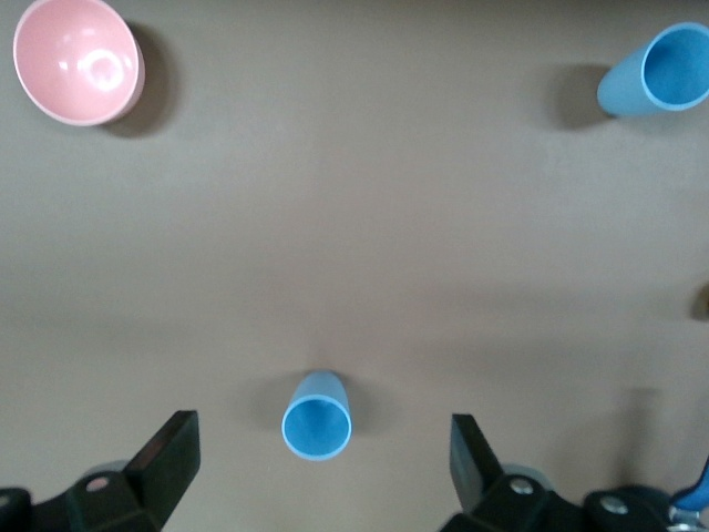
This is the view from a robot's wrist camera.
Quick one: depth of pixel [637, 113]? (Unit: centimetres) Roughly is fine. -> 49 cm, roughly.
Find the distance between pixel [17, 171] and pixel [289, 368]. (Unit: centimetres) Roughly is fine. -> About 43 cm, straight-line.
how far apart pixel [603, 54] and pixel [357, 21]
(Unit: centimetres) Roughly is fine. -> Just about 30 cm.
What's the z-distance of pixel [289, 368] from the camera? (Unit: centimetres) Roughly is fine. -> About 58 cm.
